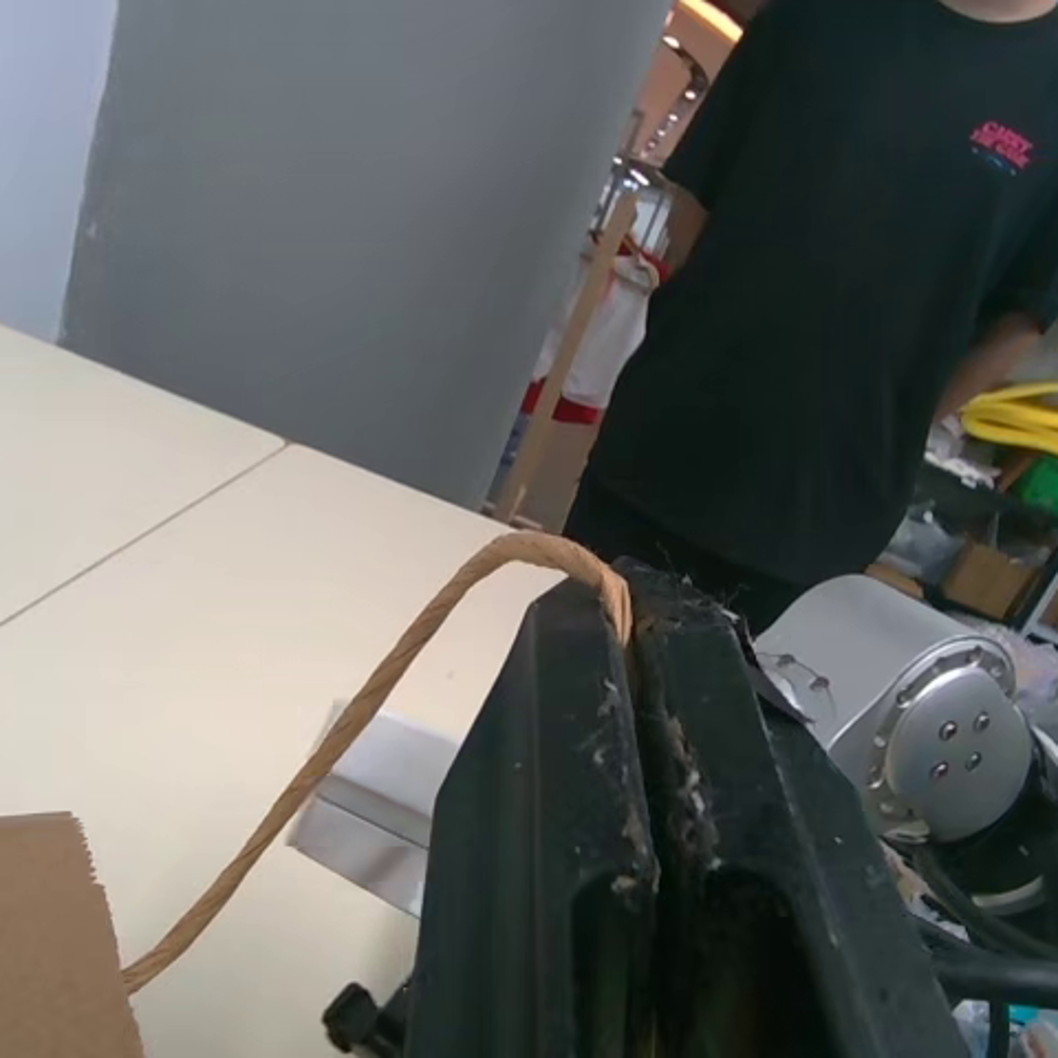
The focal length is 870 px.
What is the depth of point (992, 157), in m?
0.834
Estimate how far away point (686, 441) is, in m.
0.918
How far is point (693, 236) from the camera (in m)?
0.913
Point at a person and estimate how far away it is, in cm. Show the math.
Position in the image: (876, 289)
Endpoints: (674, 199), (1006, 369)
Size in the image = √((1006 − 674)² + (369 − 199)²) = 373 px
Physical size ≈ 39.6 cm
Distance from the camera = focal length × physical size / size in the image = 870 × 39.6 / 373 = 92.4 cm
